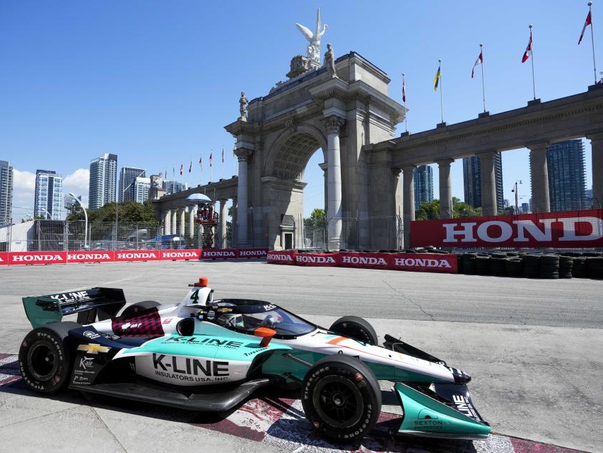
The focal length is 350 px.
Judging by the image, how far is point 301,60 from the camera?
4091cm

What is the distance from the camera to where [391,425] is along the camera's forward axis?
3613mm

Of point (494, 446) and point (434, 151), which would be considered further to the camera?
point (434, 151)

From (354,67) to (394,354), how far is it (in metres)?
33.7

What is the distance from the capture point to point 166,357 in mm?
4023

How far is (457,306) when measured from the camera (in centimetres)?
958

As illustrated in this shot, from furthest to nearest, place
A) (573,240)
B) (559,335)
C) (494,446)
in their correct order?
(573,240), (559,335), (494,446)

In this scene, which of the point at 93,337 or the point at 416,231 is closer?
the point at 93,337

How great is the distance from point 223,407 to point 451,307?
7.59 m

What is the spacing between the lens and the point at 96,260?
2977cm

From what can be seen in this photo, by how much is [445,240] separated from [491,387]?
2239 cm

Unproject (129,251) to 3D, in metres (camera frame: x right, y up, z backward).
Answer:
(-15.77, -2.29, -31.65)

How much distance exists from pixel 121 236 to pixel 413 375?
36.7 metres

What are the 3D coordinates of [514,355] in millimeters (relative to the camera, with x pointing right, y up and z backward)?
(3377, -2050, -5605)

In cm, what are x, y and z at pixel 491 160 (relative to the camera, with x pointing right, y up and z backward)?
(1455, 507, -2700)

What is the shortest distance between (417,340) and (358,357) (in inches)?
115

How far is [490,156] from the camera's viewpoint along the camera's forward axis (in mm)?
26855

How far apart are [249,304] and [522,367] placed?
4.02m

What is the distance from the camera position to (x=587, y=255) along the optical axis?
17460 mm

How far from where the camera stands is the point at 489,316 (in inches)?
326

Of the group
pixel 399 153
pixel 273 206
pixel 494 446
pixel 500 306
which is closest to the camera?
pixel 494 446

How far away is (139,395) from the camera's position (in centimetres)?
382
